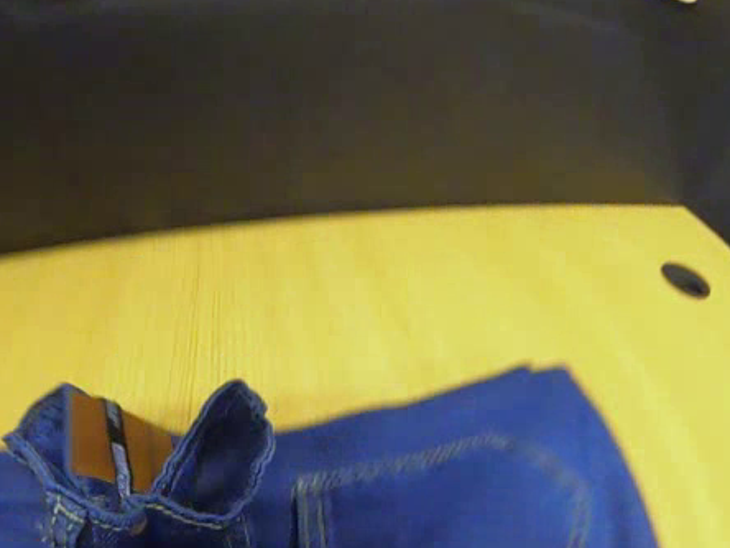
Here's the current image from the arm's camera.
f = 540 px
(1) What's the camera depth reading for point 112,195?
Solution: Roughly 40.5 centimeters.
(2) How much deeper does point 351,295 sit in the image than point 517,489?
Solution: Point 351,295 is farther by 16.9 centimeters.
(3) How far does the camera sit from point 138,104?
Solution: Its depth is about 35.4 centimeters.
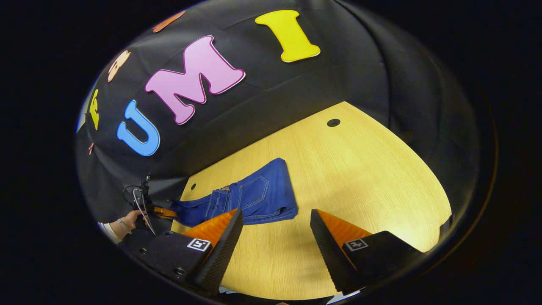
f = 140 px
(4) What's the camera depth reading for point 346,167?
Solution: Roughly 33.6 centimeters.
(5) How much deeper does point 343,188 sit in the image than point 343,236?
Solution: Point 343,188 is farther by 22.0 centimeters.
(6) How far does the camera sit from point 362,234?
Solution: Its depth is about 7.6 centimeters.
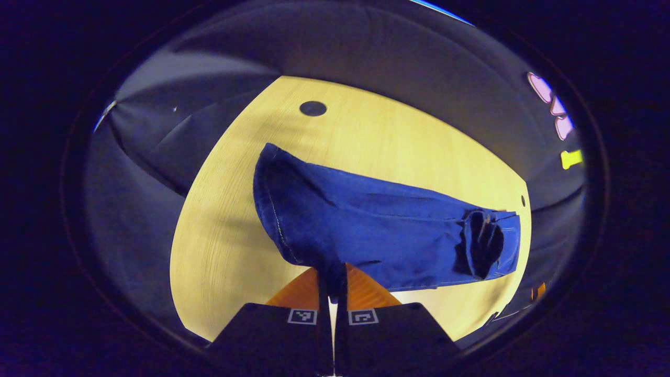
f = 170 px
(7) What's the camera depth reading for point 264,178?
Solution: Roughly 21.6 centimeters.
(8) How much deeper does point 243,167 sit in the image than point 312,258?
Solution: Point 243,167 is farther by 4.1 centimeters.
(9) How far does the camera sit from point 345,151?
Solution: Its depth is about 26.2 centimeters.
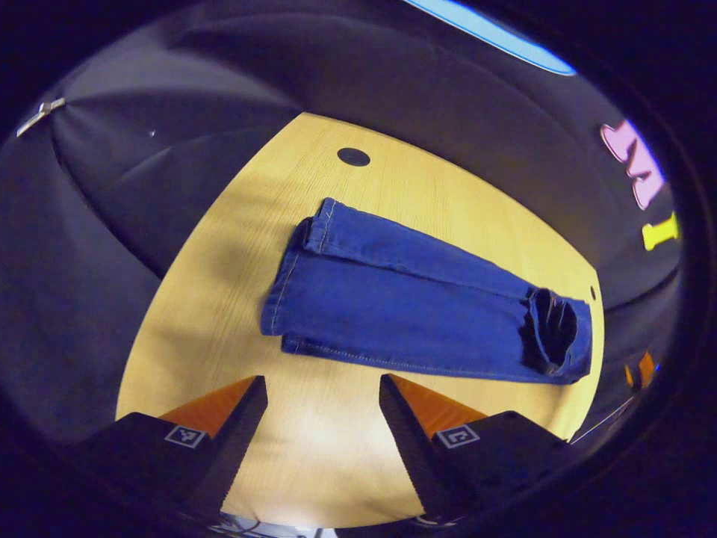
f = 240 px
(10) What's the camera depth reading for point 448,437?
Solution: Roughly 6.5 centimeters.
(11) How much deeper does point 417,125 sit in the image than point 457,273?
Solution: Point 417,125 is farther by 6.3 centimeters.
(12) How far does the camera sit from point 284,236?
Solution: Its depth is about 24.5 centimeters.
